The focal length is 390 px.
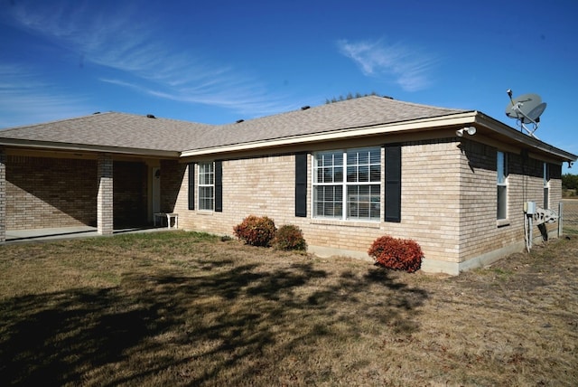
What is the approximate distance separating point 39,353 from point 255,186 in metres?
8.34

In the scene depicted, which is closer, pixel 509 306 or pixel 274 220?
pixel 509 306

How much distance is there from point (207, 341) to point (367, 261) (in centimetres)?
523

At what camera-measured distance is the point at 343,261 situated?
8.87m

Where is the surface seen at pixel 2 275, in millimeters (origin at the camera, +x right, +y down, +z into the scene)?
(-5232, 1491, 7109)

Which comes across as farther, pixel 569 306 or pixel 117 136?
pixel 117 136

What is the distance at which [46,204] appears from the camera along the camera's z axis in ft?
47.8

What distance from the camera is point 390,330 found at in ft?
15.6

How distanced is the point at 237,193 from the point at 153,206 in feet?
19.0

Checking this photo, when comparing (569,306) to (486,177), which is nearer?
(569,306)

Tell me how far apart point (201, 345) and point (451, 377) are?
8.19 feet

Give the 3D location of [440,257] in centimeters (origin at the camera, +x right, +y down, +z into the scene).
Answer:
(302, 127, 779)

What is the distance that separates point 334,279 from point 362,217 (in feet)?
7.67

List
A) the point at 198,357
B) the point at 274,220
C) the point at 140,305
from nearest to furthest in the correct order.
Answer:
1. the point at 198,357
2. the point at 140,305
3. the point at 274,220

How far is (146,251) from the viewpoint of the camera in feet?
32.8

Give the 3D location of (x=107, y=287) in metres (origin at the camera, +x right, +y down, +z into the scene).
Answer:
(-2.97, 1.55, 6.38)

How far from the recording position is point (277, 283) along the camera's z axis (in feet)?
22.9

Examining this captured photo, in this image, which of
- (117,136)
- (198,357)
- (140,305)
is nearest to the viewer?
(198,357)

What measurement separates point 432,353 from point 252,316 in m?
2.26

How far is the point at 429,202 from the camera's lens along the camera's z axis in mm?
7945

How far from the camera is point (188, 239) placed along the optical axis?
484 inches

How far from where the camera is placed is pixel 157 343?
13.9 ft

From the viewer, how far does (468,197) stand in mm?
7926
